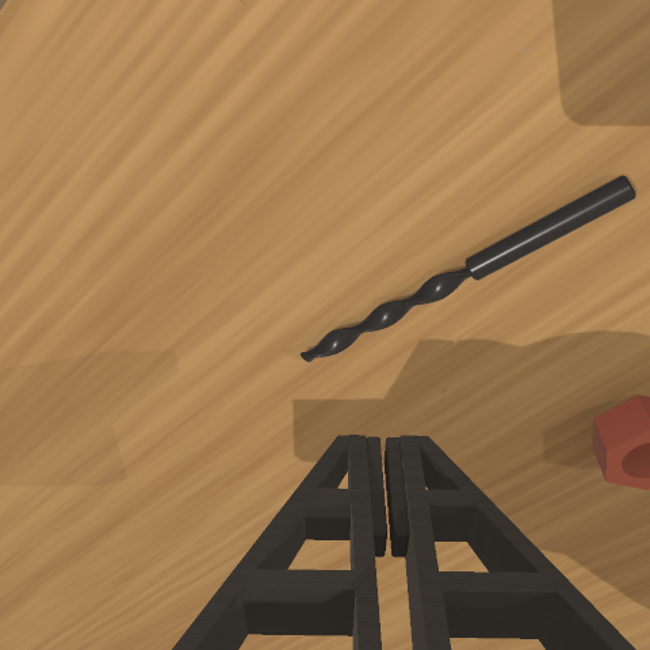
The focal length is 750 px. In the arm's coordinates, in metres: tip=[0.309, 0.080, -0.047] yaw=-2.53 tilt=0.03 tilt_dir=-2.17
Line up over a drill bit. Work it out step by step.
Drill bit: pixel (485, 262)
Spot straight below the gripper: (362, 289)
Gap right in the image ≈ 0.022 m
Gap up in the image ≈ 0.009 m
Image right, in the arm's axes = (cos(yaw), sin(yaw)) = (cos(-2.53), sin(-2.53)) = (-0.819, -0.574)
Image up, in the arm's axes = (-sin(yaw), cos(yaw)) = (0.574, -0.819)
Move = gap right · image right + gap up · image up = 0.022 · (-0.819, -0.574) + 0.009 · (0.574, -0.819) = (-0.013, -0.020) m
Goal = tip + move = (0.309, 0.080) + (-0.013, -0.020) = (0.296, 0.060) m
Length of the move = √((-0.013)² + (-0.020)²) = 0.024 m
Lined up to begin with (within 0.02 m)? 0.024 ≥ 0.02, so no
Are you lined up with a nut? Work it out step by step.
Nut: pixel (641, 428)
Spot straight below the gripper: (362, 289)
Gap right in the image ≈ 0.061 m
Gap up in the image ≈ -0.032 m
Image right, in the arm's axes = (cos(yaw), sin(yaw)) = (cos(-2.53), sin(-2.53)) = (-0.819, -0.574)
Image up, in the arm's axes = (-sin(yaw), cos(yaw)) = (0.574, -0.819)
Move = gap right · image right + gap up · image up = 0.061 · (-0.819, -0.574) + (-0.032) · (0.574, -0.819) = (-0.068, -0.009) m
Goal = tip + move = (0.309, 0.080) + (-0.068, -0.009) = (0.241, 0.071) m
Length of the move = √((-0.068)² + (-0.009)²) = 0.069 m
Lined up (within 0.02 m)? 0.069 ≥ 0.02, so no
